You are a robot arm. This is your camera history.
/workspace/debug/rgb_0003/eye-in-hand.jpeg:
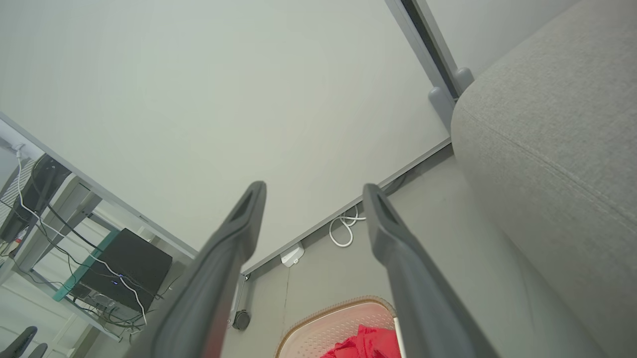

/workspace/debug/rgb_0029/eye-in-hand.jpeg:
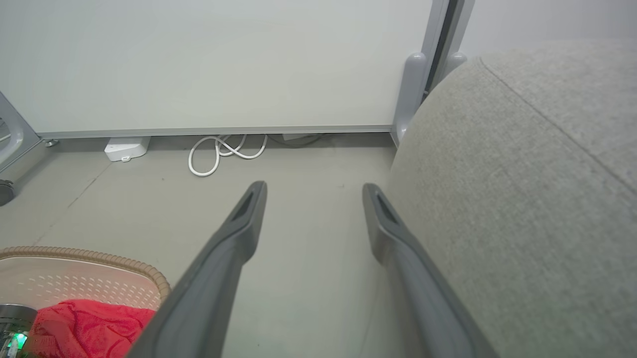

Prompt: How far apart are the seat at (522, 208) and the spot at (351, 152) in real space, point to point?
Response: 52.5 cm.

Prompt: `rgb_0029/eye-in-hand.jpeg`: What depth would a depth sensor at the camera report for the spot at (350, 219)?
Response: 48.3 cm.

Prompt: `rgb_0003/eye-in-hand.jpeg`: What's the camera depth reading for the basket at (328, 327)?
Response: 52.4 cm.

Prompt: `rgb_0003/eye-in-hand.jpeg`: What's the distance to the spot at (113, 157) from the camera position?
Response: 71.2 cm.

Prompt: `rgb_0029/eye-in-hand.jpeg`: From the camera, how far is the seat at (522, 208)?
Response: 11.3 cm.

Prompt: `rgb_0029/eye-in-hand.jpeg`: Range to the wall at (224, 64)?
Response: 48.1 cm.

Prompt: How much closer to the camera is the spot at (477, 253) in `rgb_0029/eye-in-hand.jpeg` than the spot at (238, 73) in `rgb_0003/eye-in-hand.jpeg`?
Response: 47.5 cm.

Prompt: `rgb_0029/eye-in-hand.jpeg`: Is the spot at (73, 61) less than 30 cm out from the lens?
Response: No.

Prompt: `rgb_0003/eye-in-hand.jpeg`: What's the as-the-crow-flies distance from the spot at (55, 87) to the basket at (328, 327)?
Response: 91.3 cm.

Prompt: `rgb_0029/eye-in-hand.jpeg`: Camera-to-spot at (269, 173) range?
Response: 58.4 cm.

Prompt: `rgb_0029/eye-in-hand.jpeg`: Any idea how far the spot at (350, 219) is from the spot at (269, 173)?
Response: 22.7 cm.

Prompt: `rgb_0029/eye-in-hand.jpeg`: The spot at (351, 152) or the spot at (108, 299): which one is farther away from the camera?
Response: The spot at (351, 152).

